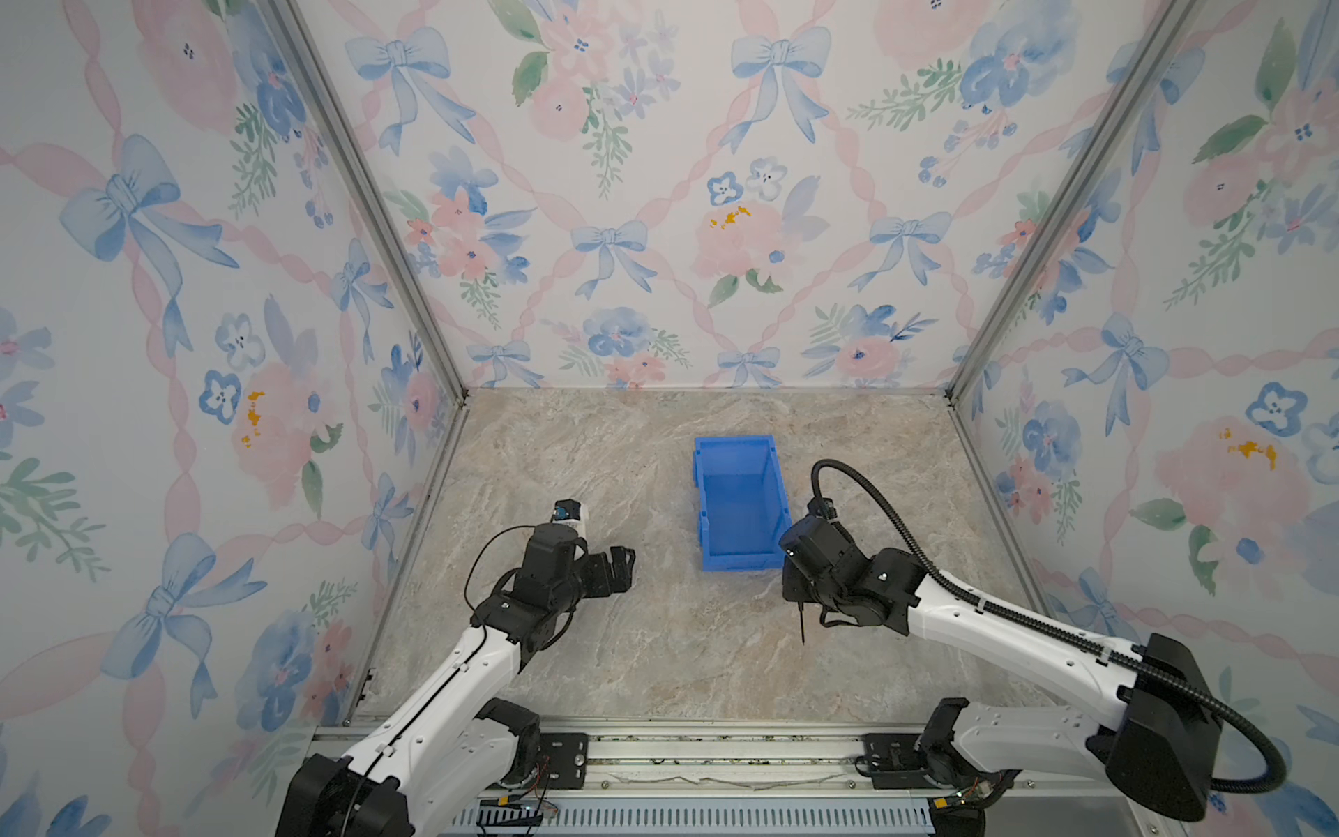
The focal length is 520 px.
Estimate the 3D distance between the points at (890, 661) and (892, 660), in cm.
0.3
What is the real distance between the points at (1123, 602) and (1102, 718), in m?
0.49
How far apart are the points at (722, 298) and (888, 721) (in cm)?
81.0
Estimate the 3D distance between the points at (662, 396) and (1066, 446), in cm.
78.8
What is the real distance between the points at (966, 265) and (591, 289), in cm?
73.9
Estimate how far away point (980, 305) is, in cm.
108.0
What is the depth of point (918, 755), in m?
0.75
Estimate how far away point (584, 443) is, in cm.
113.2
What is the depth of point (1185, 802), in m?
0.40
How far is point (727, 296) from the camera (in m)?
1.07
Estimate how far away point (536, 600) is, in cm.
64.6
